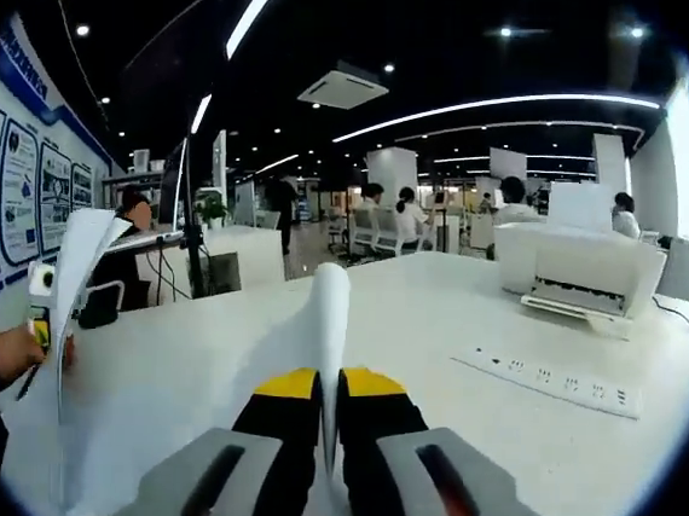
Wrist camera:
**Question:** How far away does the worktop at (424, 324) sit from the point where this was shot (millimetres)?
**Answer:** 401

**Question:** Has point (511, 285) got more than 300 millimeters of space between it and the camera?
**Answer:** Yes.

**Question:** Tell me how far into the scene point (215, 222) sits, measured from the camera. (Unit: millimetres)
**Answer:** 2906

